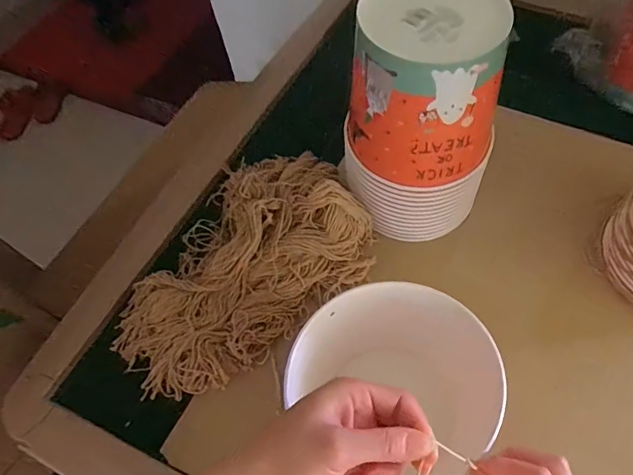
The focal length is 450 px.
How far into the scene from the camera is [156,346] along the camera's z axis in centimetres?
48.4

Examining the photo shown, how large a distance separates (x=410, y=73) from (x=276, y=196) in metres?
0.215

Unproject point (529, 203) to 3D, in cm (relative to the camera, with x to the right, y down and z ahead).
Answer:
(28.6, -4.5, 57.8)

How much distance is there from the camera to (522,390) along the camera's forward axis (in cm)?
57.0

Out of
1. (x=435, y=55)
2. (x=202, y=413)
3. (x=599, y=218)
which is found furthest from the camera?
(x=599, y=218)

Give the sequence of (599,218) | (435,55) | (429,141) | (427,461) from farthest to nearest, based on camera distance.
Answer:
(599,218) > (429,141) > (435,55) > (427,461)

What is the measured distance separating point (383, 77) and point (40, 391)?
0.468m

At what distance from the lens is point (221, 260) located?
1.627 ft

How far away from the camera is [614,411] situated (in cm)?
49.1

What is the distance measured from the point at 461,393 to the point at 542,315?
0.227 meters

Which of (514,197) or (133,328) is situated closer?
(133,328)

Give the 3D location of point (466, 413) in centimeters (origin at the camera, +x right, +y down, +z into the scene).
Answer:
(15.3, 18.0, 42.4)

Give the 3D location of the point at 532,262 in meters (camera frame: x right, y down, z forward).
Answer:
(0.297, 0.034, 0.583)

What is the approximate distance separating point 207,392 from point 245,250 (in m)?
0.155

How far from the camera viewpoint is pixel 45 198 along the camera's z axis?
2.735 feet

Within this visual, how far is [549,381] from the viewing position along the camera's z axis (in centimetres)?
55.0

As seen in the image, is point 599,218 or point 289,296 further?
point 599,218

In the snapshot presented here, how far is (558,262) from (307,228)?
0.345 metres

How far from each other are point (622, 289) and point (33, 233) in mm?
953

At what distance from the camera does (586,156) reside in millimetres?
533

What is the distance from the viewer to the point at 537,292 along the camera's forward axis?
0.581 m

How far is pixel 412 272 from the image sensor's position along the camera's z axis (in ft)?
2.066

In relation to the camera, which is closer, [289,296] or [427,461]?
[427,461]
